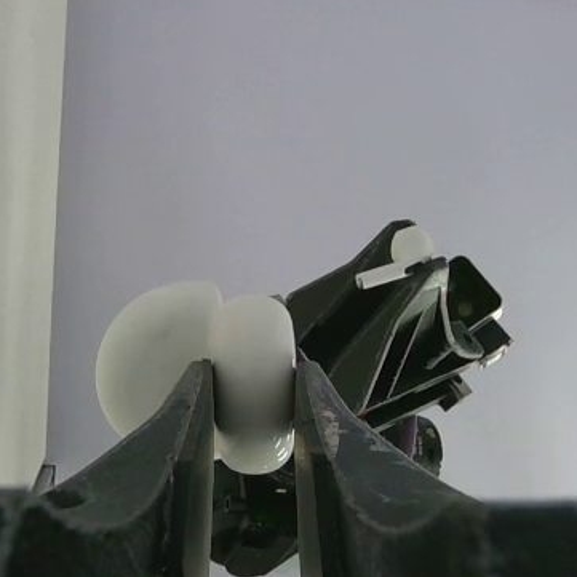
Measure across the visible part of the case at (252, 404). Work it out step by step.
Physical span ~ 4.2 cm
Endpoints: (252, 296), (252, 473)
Span in pixels = 473 - 296 = 177 px
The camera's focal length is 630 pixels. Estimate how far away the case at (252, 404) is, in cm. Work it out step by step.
Distance from the camera = focal length * physical span / span in pixels = 630 * 4.2 / 177 = 14.9 cm
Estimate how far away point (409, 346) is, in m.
0.273
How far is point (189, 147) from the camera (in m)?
0.802
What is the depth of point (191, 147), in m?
0.803
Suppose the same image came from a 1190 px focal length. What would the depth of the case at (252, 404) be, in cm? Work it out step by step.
Distance from the camera = focal length * physical span / span in pixels = 1190 * 4.2 / 177 = 28.2 cm
